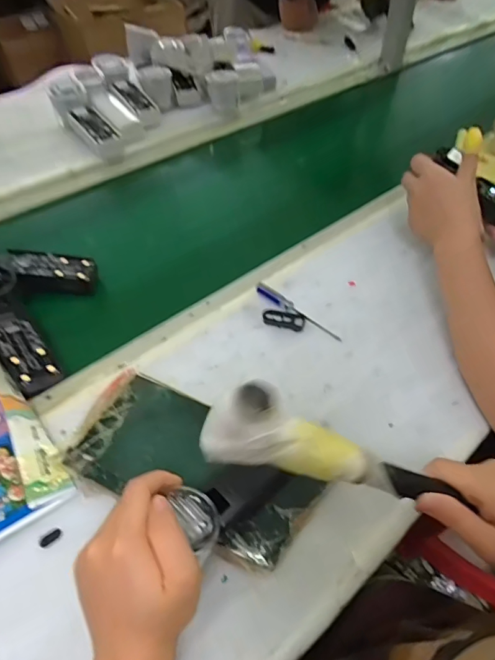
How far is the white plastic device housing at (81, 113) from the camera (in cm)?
69.6
